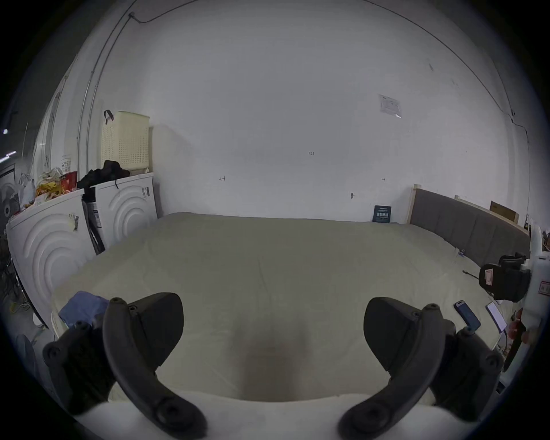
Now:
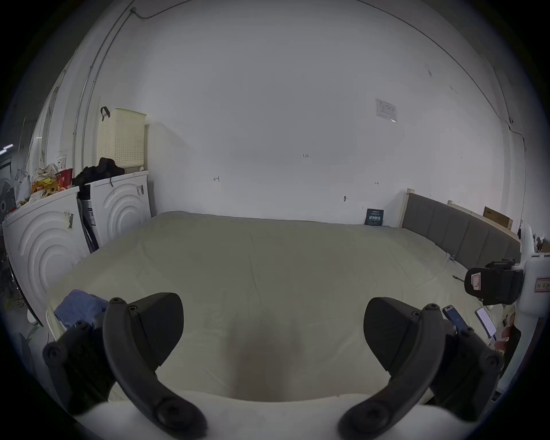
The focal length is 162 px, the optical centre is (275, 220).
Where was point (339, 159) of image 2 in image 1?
[344, 155]
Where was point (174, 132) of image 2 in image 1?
[178, 134]
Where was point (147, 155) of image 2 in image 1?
[152, 157]
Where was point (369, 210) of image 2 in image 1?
[376, 207]
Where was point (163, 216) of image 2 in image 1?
[169, 217]
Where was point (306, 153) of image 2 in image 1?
[312, 150]
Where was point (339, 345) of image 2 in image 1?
[352, 344]
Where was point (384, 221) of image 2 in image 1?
[392, 217]
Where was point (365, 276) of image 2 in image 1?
[376, 272]
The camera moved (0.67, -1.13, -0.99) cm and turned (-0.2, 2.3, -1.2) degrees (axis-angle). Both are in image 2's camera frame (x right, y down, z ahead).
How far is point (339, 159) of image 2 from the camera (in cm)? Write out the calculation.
Match in image 1: (344, 155)
Lens distortion: too large to triangulate
Estimated depth ≈ 107.2 cm
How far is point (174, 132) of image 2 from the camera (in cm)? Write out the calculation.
Match in image 1: (178, 134)
Lens distortion: too large to triangulate
Estimated depth ≈ 101.3 cm
